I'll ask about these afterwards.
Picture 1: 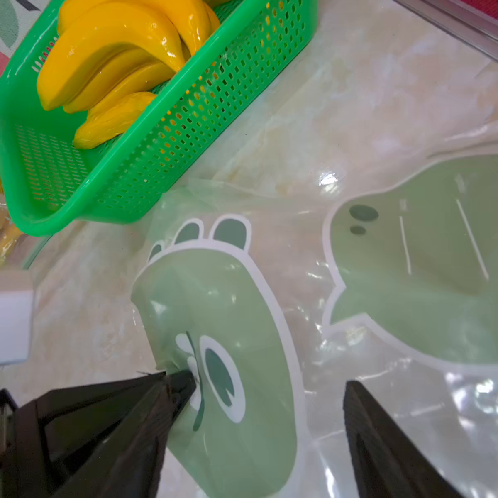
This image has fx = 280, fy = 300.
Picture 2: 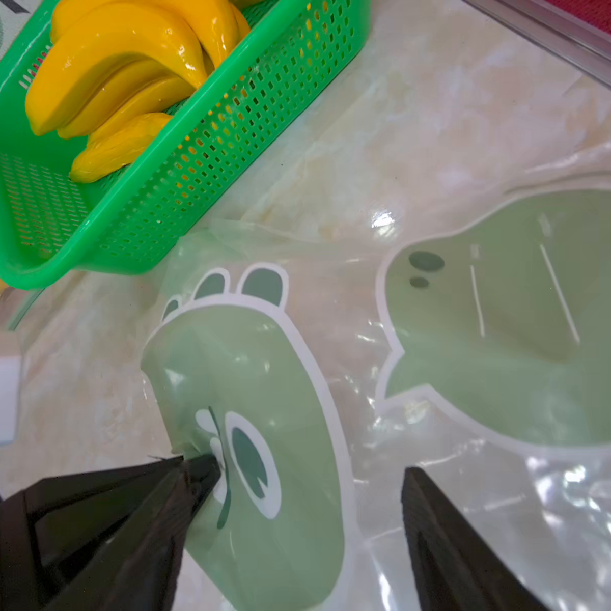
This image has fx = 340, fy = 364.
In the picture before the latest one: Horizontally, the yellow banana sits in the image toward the left.
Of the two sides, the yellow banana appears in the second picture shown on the left.
